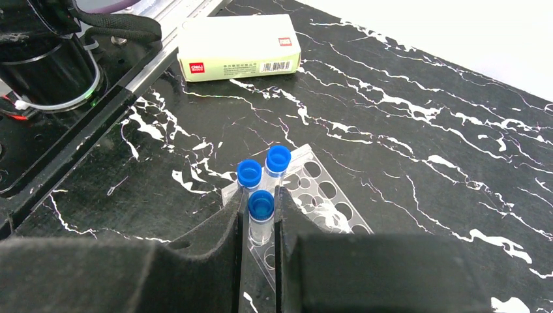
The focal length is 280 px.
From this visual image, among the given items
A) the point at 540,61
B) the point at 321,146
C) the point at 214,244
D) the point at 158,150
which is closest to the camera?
the point at 214,244

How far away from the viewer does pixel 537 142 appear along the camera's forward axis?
29.4 centimetres

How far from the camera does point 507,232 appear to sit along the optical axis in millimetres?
242

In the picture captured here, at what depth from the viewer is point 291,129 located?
0.265 m

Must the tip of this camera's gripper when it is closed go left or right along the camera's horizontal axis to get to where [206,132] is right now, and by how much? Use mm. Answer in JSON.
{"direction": "left", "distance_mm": 55}

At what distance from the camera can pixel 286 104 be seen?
279 millimetres

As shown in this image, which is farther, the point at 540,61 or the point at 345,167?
the point at 540,61

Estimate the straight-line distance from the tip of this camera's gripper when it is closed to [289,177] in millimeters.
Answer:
87

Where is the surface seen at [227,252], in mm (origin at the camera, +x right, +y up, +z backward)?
(-14, -27, -81)

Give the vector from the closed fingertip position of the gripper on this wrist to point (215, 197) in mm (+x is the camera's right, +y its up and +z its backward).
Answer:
(-41, -13, -78)

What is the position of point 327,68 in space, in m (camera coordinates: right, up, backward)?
(0.055, 0.099, -0.309)

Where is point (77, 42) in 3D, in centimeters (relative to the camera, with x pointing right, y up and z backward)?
(-15.3, 8.9, -21.4)

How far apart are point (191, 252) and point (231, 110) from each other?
0.218m

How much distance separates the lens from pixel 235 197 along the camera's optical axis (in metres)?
0.126

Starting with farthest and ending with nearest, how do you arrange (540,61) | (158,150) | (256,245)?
1. (540,61)
2. (158,150)
3. (256,245)

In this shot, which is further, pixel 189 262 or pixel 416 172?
pixel 416 172

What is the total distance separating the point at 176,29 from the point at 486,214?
14.21 inches

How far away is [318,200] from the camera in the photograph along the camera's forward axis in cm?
23.3

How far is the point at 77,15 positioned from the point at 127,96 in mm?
90

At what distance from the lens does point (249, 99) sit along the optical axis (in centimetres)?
27.7

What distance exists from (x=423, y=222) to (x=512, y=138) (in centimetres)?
15.4

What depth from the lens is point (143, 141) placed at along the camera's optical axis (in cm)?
24.3

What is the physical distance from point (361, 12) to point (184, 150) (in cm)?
29.1

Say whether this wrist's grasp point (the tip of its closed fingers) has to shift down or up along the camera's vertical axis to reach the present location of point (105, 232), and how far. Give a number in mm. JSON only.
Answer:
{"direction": "down", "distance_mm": 36}

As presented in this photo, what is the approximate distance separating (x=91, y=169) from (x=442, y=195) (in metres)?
0.299

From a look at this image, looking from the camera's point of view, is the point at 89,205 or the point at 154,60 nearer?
the point at 89,205

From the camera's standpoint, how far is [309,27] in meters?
0.339
